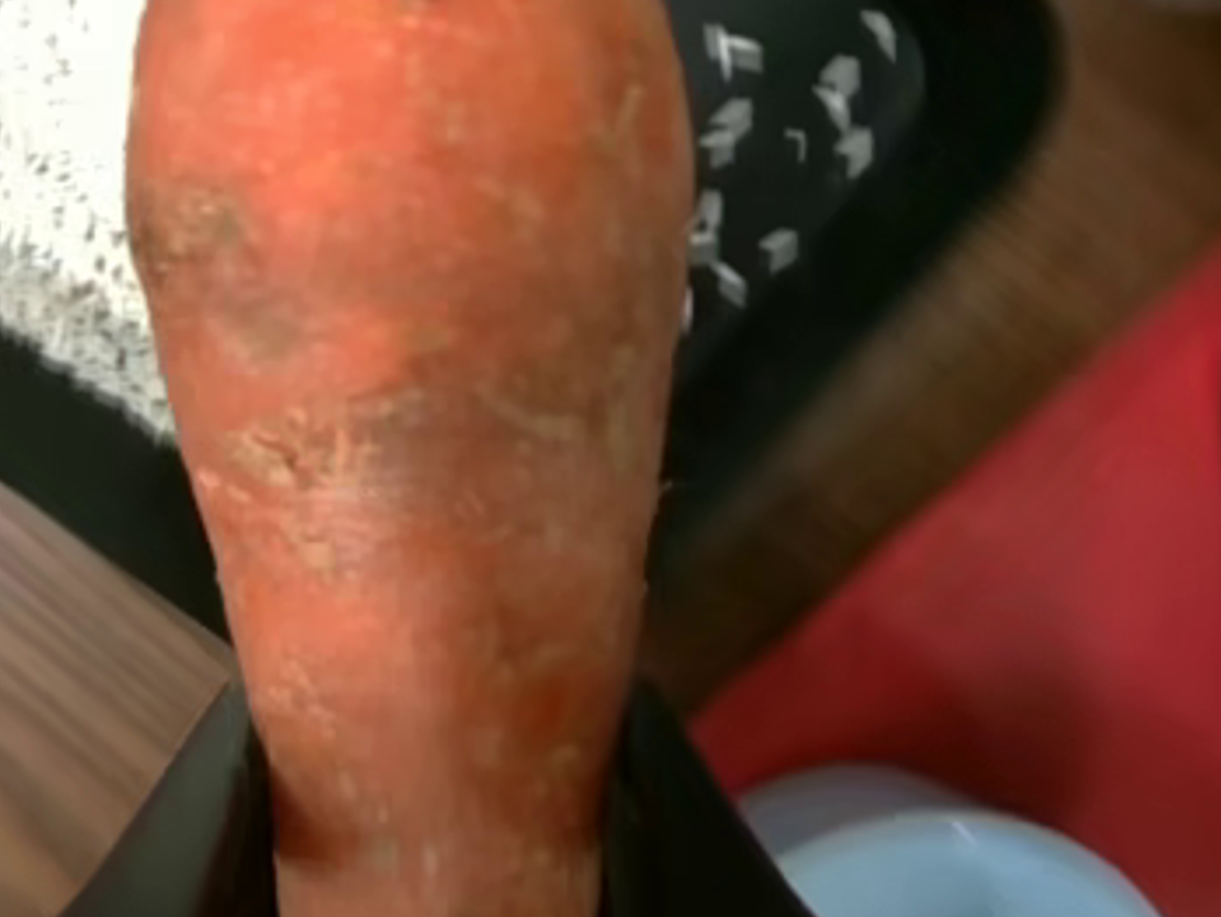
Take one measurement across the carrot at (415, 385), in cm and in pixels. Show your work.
True span: about 3.5 cm
Endpoints: (169, 385), (666, 385)
Span in the image = 666 - 169 = 497 px
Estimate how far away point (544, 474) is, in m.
0.076
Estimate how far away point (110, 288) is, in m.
0.248
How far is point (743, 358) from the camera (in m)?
0.243
